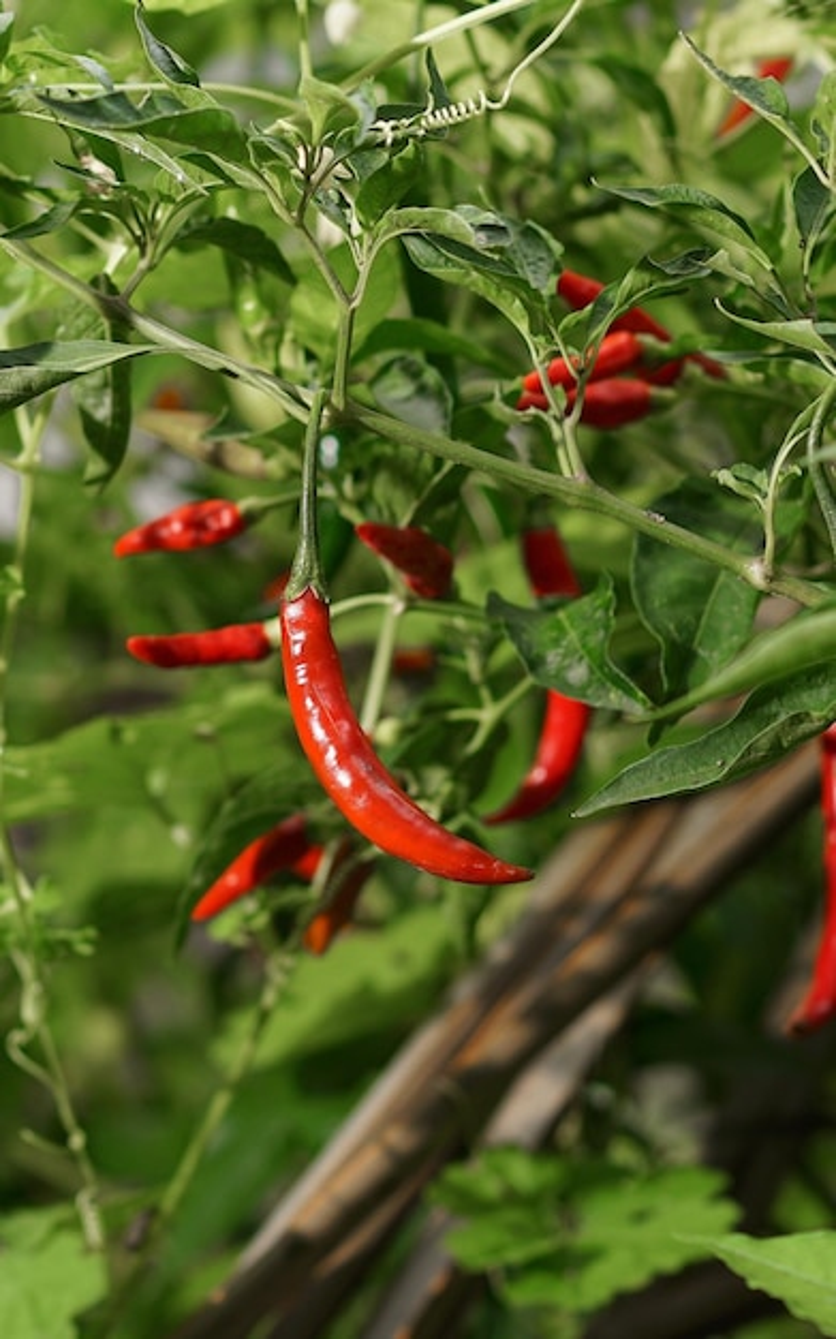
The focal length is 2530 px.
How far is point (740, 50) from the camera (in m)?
0.628
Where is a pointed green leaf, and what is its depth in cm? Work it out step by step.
Location: (695, 587)
Edges: (683, 691), (704, 484)
Size in pixels = √((704 - 683)² + (691 - 484)²) = 208 px
Physical size ≈ 4.1 cm
Depth = focal length · physical size / size in pixels = 2530 · 4.1 / 208 = 49.9 cm
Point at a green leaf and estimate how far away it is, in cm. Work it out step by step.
Location: (625, 1239)
Edges: (514, 1303), (721, 1183)
Size in pixels = √((721 - 514)² + (1303 - 1183)²) = 239 px
Physical size ≈ 6.1 cm
Depth = focal length · physical size / size in pixels = 2530 · 6.1 / 239 = 64.6 cm
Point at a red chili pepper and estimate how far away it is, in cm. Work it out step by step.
Location: (556, 704)
Edges: (542, 811), (552, 527)
Size in pixels = √((552 - 542)² + (811 - 527)²) = 284 px
Physical size ≈ 6.4 cm
Depth = focal length · physical size / size in pixels = 2530 · 6.4 / 284 = 57.0 cm
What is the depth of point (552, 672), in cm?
48.0
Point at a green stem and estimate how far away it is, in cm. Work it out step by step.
Location: (308, 512)
Edges: (296, 597), (317, 392)
Size in pixels = √((317 - 296)² + (597 - 392)²) = 206 px
Physical size ≈ 3.7 cm
Depth = focal length · physical size / size in pixels = 2530 · 3.7 / 206 = 45.4 cm
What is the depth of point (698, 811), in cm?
72.7
